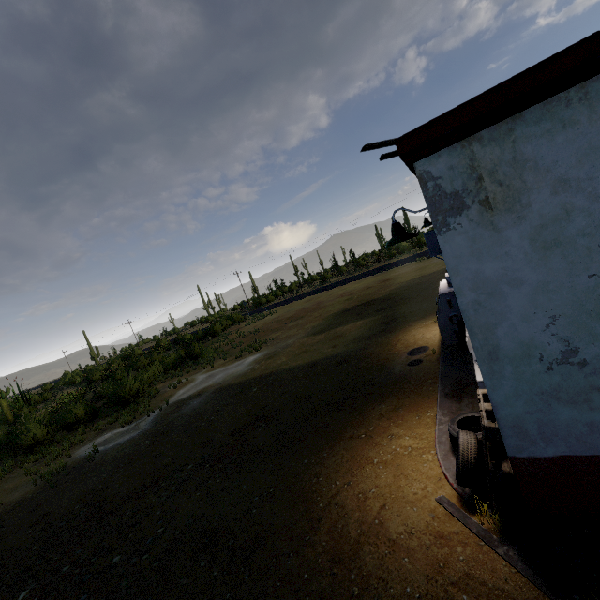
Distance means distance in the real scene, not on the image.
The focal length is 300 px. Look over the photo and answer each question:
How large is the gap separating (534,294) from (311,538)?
4185 millimetres

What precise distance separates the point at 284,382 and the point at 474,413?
778cm

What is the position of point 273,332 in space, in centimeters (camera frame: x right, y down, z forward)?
(-221, 268, 2486)

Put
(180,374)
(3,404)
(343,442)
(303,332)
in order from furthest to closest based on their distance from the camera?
(3,404) > (180,374) > (303,332) > (343,442)

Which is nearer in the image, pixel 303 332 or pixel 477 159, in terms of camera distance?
pixel 477 159

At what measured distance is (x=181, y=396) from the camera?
54.1 feet

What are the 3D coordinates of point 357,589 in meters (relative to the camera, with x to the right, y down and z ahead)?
(0.64, 3.19, 3.31)

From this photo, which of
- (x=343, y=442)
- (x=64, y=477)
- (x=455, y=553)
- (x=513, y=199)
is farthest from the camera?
(x=64, y=477)

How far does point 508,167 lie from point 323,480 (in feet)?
17.2

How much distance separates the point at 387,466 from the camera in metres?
4.94

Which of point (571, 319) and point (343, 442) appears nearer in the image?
point (571, 319)

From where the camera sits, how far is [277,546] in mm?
4324

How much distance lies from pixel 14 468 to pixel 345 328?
60.5 ft

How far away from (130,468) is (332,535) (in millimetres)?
8077

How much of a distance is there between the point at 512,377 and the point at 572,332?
648mm

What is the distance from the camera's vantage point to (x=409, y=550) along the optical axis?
3.48 metres

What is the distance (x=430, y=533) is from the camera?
3.58 meters

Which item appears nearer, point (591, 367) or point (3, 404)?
point (591, 367)

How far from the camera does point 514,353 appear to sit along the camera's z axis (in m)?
2.90

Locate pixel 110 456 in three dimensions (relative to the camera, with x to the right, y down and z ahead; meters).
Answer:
(-7.22, 5.93, 11.41)

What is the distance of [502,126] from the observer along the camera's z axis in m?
2.52

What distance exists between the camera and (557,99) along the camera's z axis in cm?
235

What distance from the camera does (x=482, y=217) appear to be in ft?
9.01
